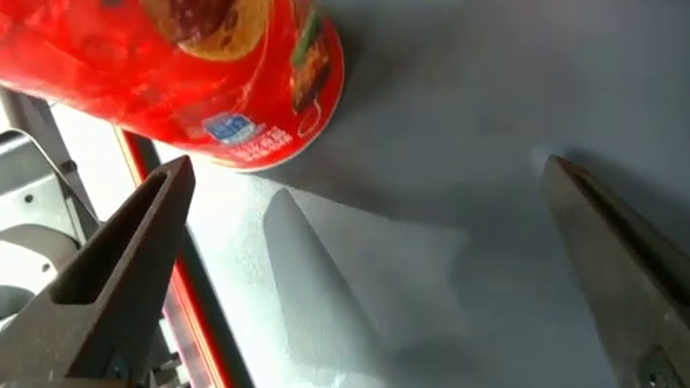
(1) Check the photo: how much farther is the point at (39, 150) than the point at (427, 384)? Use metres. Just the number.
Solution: 0.181
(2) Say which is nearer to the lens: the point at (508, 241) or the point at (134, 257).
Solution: point at (134, 257)
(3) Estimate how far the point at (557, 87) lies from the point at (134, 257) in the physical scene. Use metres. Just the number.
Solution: 0.129
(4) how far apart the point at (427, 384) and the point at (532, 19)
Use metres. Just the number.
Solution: 0.120
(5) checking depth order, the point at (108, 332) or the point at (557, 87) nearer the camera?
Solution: point at (108, 332)
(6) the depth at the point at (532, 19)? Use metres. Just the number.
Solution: 0.146
